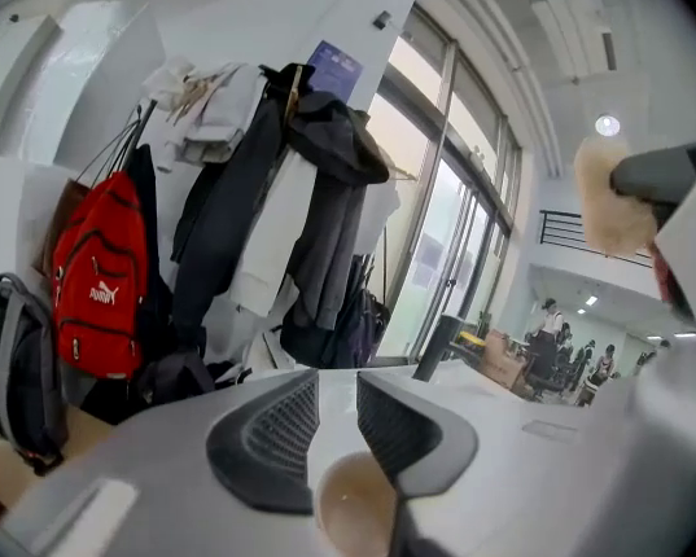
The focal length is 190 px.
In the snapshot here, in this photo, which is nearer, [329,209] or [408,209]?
[329,209]

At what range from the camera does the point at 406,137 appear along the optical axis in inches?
63.63

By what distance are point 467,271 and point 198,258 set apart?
3.02 meters

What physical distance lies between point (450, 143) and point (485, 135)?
133.1 cm

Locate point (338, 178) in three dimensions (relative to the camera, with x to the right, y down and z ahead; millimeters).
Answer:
(-25, -313, 567)

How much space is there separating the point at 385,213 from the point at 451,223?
1749 mm

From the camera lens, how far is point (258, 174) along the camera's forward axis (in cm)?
45.8

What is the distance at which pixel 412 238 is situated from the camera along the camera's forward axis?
5.878 ft

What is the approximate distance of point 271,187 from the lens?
48.0 centimetres

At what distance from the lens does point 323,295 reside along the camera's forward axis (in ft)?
2.14

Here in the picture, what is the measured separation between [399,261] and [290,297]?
4.084ft

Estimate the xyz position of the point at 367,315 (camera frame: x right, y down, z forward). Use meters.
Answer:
(0.088, 0.166, 0.870)

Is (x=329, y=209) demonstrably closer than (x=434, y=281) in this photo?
Yes

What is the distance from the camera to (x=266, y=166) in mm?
460

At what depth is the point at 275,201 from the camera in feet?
1.54

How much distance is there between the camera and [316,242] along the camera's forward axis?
0.62 meters

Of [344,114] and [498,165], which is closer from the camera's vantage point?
[344,114]
